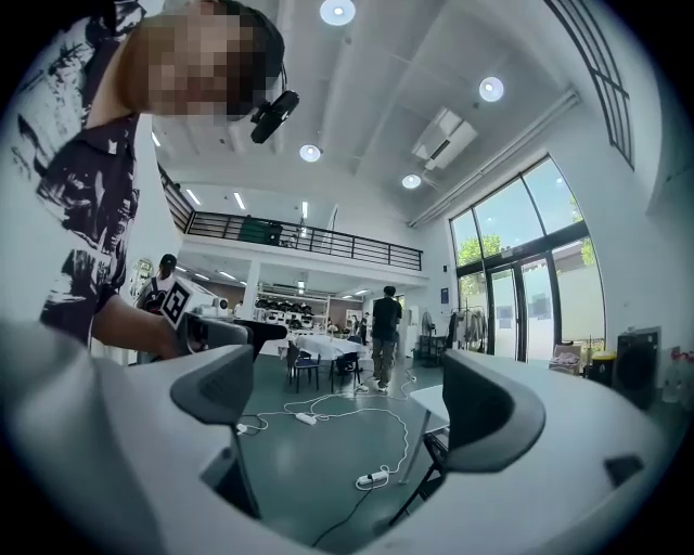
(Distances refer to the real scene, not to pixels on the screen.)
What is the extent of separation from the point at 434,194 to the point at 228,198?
22.473ft

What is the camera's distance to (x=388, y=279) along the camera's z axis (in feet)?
16.107

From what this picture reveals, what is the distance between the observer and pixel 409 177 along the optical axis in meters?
4.013

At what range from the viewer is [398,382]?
9.250ft

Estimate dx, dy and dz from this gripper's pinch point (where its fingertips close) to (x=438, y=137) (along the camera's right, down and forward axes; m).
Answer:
(2.133, -3.106, 2.687)

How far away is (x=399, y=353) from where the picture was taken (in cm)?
537.4

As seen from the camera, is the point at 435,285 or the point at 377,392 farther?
the point at 435,285

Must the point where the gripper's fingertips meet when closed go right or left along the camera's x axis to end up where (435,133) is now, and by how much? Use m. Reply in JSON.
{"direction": "right", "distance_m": 2.111}

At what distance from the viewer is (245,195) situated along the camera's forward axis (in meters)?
4.619

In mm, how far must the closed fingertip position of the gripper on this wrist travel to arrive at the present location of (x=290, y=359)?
2715

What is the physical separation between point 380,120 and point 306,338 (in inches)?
202.29

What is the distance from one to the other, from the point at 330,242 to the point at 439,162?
385.6 cm

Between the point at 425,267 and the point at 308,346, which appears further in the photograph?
the point at 425,267

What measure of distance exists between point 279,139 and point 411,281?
5.756m

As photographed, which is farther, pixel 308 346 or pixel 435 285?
pixel 435 285

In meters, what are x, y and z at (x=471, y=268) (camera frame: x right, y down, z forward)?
(3.477, -0.084, 3.866)

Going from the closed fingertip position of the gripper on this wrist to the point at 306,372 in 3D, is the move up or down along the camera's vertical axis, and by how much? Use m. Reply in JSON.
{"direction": "down", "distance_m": 2.090}

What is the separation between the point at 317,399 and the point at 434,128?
5781 mm

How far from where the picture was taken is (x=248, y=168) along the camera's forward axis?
4.145 m

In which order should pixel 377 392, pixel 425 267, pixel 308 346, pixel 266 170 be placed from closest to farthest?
pixel 377 392 → pixel 308 346 → pixel 266 170 → pixel 425 267

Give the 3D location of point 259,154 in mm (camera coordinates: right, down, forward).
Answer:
(-2625, -3604, 4077)

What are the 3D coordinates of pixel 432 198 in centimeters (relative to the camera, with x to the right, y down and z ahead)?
(288.4, -240.2, 479.6)

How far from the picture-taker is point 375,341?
2.675 meters

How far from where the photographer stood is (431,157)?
3.148 meters

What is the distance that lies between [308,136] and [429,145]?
318.6 centimetres

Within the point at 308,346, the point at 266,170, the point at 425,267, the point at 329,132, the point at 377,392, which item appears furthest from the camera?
the point at 425,267

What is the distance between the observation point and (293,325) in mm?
4037
